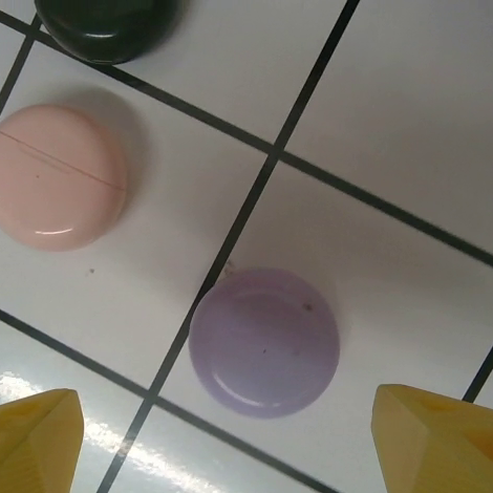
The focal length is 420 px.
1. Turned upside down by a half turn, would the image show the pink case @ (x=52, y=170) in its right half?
Yes.
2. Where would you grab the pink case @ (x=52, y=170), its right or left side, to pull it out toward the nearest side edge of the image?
Left.
